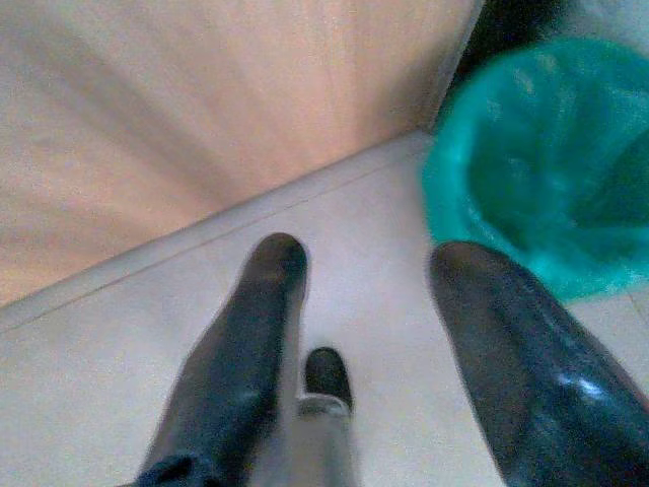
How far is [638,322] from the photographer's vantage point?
627 millimetres

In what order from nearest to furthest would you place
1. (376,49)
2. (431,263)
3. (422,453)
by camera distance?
(431,263)
(376,49)
(422,453)

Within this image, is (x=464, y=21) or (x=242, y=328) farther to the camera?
(x=464, y=21)

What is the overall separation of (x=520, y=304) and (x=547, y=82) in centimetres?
46.6

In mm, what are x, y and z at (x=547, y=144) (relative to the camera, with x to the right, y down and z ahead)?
(274, -114, 499)

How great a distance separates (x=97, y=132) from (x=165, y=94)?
0.219 ft

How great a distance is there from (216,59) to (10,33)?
0.437 ft

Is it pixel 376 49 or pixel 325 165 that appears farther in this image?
pixel 325 165

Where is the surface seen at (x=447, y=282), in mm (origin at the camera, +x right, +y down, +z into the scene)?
(28, 10, 91)

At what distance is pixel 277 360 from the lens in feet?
0.201

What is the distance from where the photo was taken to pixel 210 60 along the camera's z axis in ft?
1.062

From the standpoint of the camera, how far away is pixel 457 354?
0.091 m

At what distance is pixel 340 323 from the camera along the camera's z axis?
2.117 ft

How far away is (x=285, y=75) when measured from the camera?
385 millimetres

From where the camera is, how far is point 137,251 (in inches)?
26.57

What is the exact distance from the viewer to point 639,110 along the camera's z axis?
1.414 feet

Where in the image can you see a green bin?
(537,162)
